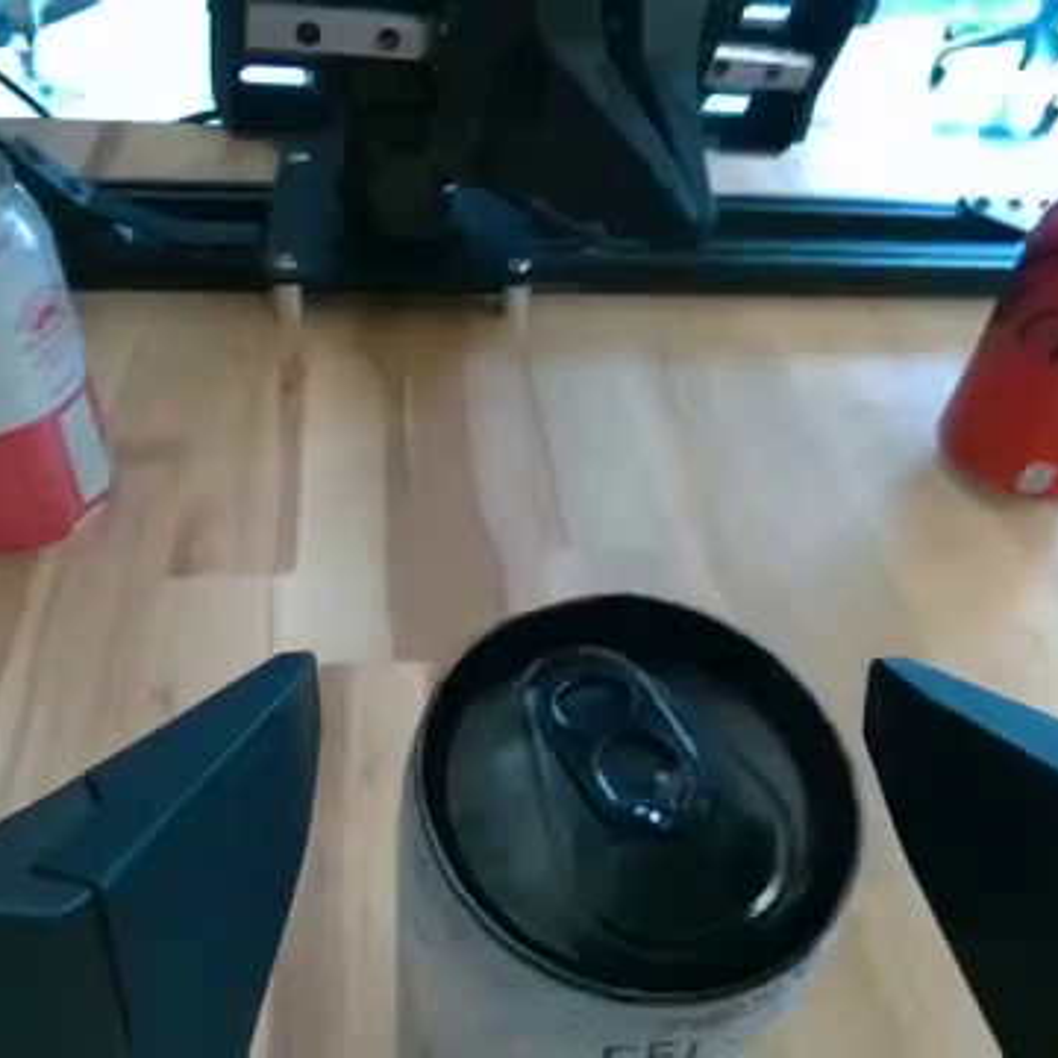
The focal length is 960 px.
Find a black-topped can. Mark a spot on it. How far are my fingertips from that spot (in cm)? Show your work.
Where the fingertips would meet: at (620, 693), depth ≈ 10.9 cm
Black-topped can: at (630, 847), depth ≈ 10.6 cm
Ahead = object depth - fingertip depth = 10.6 - 10.9 = -0.3 cm
Right of the fingertips ≈ 0.1 cm
Down from the fingertips ≈ 1.7 cm
Distance = √(ahead² + right² + down²) = √((-0.3)² + 0.1² + 1.7²) = 1.7 cm
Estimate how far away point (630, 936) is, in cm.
10.1
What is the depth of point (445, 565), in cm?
34.5
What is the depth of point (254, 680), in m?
0.097
